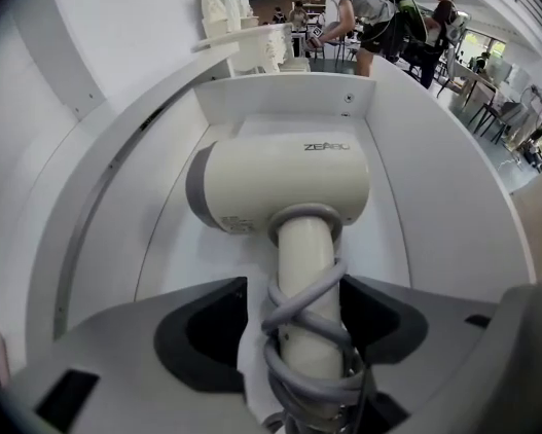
Operator: Estimate depth: the hair dryer at (279, 183).
Robot: Estimated at 8.3 cm.
Operator: What's the 3D distance the spot at pixel (342, 167) to the hair dryer at (279, 183)?
Robot: Estimated: 3.7 cm.
Operator: Measure the spot at pixel (213, 160) to the spot at pixel (302, 73), straight line.
Robot: Best guess: 19.9 cm.
Operator: Order the spot at pixel (369, 197) and the spot at pixel (342, 167) by distance to the camera: which is closest?
Robot: The spot at pixel (342, 167) is closer to the camera.
Operator: Distance of the spot at pixel (428, 187) from the lens?
Robot: 8.4 cm.
Operator: For this image, determine the depth of the spot at pixel (213, 160).
Robot: It's 9.0 cm away.
